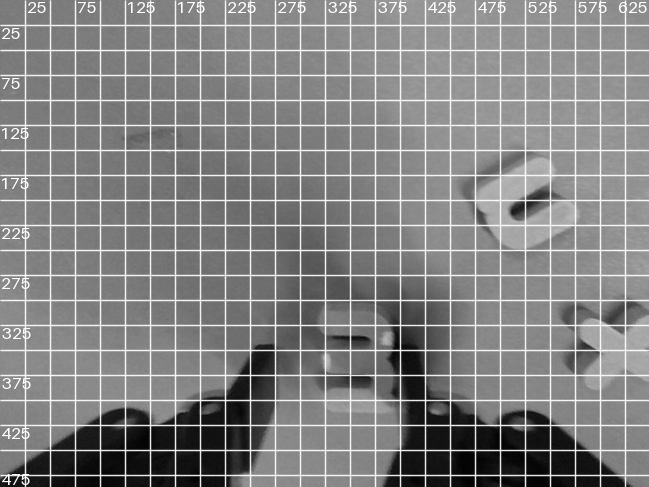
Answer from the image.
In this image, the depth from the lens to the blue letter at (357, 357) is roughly 146 millimeters.
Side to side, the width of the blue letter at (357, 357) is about 22 millimeters.
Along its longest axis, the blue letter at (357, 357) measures 36 millimeters.
